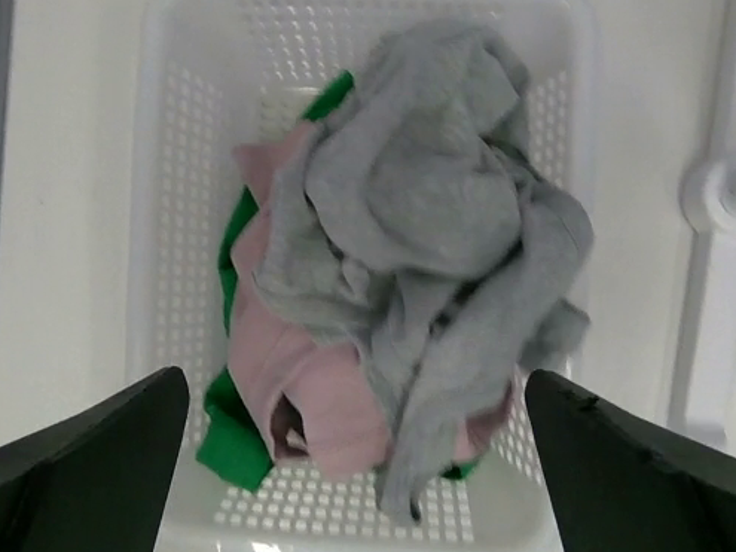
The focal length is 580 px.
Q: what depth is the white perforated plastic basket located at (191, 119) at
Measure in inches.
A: 15.0in or so.
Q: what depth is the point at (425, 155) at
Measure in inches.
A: 11.4in or so.
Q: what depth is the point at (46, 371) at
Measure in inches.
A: 18.0in or so.
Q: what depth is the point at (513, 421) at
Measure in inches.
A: 15.1in or so.
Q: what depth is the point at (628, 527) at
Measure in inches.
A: 3.6in or so.
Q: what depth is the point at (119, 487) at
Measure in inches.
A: 4.1in or so.
